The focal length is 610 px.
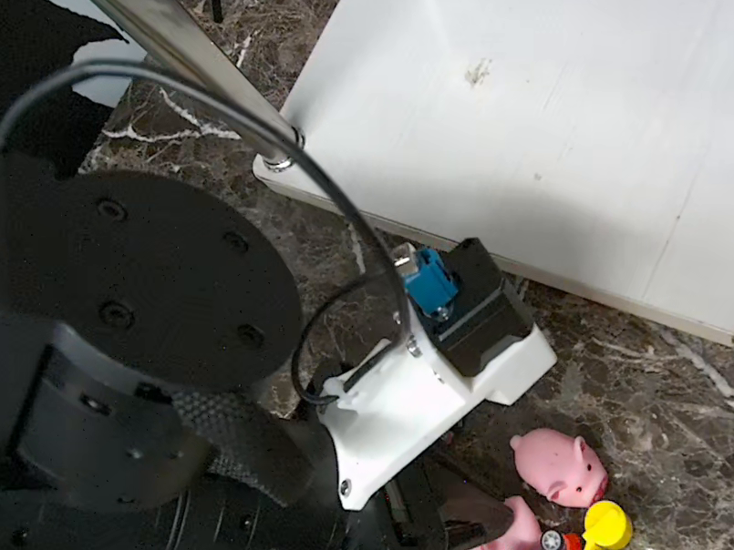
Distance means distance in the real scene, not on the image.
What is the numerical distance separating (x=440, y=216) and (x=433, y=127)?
55 mm

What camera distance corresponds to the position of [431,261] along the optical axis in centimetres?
21.4

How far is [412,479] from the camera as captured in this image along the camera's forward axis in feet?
0.758

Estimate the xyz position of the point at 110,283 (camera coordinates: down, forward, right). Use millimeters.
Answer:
(3, 147, -53)

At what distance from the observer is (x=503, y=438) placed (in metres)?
0.327

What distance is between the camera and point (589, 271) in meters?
0.271

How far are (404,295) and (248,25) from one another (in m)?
0.489

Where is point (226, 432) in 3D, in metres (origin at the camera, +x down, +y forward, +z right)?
(0.036, 0.154, -0.032)

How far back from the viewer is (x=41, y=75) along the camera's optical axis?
68.8cm

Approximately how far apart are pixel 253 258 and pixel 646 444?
21.8cm

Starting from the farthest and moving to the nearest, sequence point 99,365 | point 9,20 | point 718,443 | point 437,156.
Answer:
point 9,20 > point 437,156 > point 718,443 > point 99,365

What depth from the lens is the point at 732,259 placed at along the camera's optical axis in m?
0.237

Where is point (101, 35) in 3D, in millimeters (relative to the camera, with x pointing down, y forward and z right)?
(-209, 717, -246)

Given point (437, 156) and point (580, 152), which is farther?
point (437, 156)

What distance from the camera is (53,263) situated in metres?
0.144

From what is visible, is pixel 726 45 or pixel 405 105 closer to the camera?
pixel 726 45

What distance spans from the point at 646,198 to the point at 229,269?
0.195 meters

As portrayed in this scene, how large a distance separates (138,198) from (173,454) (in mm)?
58

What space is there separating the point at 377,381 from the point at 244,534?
66 mm

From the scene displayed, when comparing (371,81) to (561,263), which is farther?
(371,81)

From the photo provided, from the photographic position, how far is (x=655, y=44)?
303 mm

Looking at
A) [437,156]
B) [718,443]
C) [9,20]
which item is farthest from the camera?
[9,20]

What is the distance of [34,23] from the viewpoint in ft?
2.227
